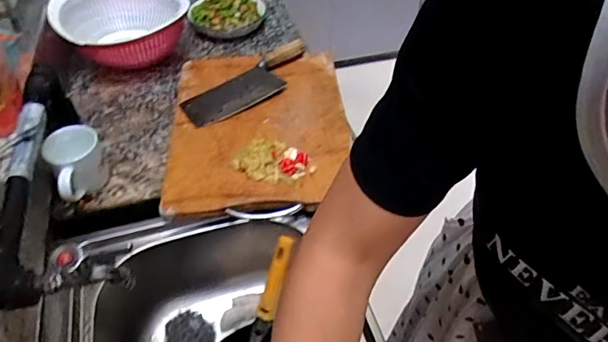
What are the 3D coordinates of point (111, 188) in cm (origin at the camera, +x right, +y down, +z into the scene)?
(-29.4, 2.7, 71.4)

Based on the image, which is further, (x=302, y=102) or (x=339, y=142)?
(x=302, y=102)

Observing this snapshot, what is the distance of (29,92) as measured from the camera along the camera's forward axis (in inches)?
26.77

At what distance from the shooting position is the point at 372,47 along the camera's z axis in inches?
82.64

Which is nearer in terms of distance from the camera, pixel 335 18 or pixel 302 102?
pixel 302 102

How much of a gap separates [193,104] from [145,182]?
17.2 centimetres

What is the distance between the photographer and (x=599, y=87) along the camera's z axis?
0.221 m

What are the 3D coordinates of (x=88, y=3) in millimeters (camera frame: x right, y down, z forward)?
(-439, -343, 953)

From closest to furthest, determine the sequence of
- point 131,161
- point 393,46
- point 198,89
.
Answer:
point 131,161, point 198,89, point 393,46

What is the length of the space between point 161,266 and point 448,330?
41.2 centimetres

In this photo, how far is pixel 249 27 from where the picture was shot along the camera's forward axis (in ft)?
3.271

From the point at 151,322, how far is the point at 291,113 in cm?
40.8

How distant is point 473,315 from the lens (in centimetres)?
52.8

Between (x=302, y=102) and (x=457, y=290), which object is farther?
(x=302, y=102)

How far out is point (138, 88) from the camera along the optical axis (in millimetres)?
889

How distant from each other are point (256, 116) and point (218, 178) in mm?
154

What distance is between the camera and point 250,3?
3.402ft

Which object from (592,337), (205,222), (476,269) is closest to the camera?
(592,337)

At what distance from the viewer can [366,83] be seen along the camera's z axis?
83.87 inches

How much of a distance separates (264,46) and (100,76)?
1.091ft

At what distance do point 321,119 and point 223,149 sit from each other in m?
0.174

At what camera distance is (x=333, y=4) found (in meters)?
1.894

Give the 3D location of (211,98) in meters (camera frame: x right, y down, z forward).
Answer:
(-0.163, -0.128, 0.821)
